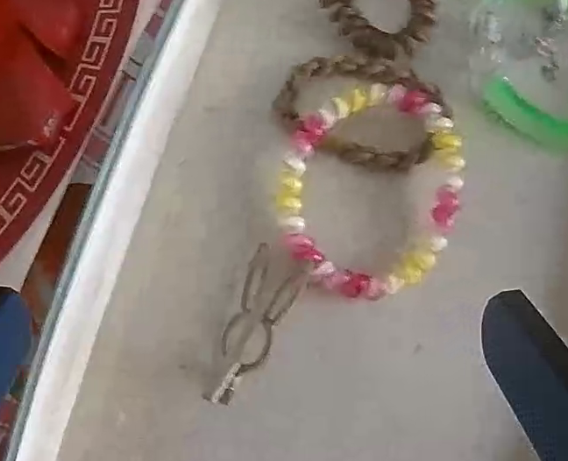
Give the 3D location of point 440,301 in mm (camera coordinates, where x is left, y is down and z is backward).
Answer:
(-53, 25, -178)

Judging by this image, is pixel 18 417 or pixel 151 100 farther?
pixel 151 100

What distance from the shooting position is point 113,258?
181 mm

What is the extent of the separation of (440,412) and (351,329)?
43mm

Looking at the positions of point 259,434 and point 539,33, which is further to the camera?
point 539,33

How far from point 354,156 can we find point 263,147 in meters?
0.03

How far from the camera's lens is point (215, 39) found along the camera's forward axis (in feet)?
0.67

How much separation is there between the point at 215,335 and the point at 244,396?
0.02m

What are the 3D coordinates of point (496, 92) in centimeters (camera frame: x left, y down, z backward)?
(-7.8, -4.8, -18.2)

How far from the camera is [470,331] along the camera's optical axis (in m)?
0.17

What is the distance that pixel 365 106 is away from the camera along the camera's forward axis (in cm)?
18.2

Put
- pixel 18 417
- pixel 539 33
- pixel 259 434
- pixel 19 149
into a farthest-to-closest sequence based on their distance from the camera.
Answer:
pixel 19 149, pixel 539 33, pixel 259 434, pixel 18 417

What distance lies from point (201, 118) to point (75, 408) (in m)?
0.12

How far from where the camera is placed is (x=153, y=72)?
0.17 m

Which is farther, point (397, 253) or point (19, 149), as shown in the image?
point (19, 149)

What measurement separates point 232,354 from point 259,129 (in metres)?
0.08

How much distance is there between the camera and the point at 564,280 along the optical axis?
17.6cm

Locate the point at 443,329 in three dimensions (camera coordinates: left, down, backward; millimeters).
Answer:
(-53, 35, -176)

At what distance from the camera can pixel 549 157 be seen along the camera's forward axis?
0.608 ft

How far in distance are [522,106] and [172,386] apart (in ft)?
0.51

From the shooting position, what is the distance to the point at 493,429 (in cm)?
16.8

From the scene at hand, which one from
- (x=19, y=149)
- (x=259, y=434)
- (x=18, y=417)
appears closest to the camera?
(x=18, y=417)

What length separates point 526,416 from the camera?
90 mm
